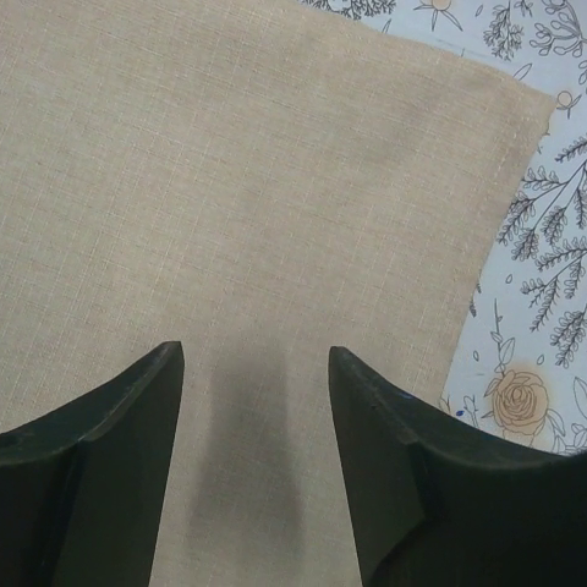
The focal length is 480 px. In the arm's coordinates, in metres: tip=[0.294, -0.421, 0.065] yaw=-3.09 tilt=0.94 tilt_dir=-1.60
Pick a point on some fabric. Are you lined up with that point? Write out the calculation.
Fabric: pixel (263, 184)
Spot straight below the gripper: (243, 349)
Gap right in the image ≈ 0.007 m
Gap up in the image ≈ 0.066 m
Image right, in the arm's axes = (cos(yaw), sin(yaw)) = (cos(-3.09), sin(-3.09)) = (-0.999, -0.052)
Image up, in the arm's axes = (-sin(yaw), cos(yaw)) = (0.052, -0.999)
Move = gap right * image right + gap up * image up = 0.007 * (-0.999, -0.052) + 0.066 * (0.052, -0.999) = (-0.004, -0.066) m
Goal = tip + move = (0.294, -0.421) + (-0.004, -0.066) = (0.290, -0.487) m
Distance to move = sqrt((-0.004)^2 + (-0.066)^2) = 0.066 m
Lined up (within 0.02 m)? 0.066 >= 0.02, so no
